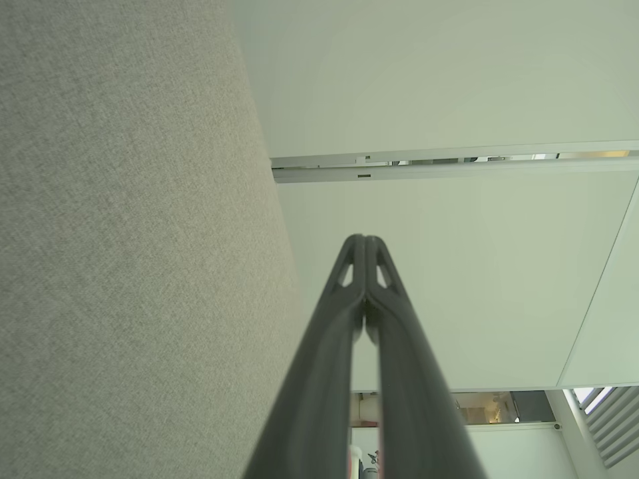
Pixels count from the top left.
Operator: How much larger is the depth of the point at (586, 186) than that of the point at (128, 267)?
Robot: 542 millimeters
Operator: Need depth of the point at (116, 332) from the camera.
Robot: 198 millimeters
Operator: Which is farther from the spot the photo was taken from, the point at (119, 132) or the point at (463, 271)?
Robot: the point at (463, 271)
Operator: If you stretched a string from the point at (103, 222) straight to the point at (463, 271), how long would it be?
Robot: 965 millimeters
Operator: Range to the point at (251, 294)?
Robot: 369 millimeters
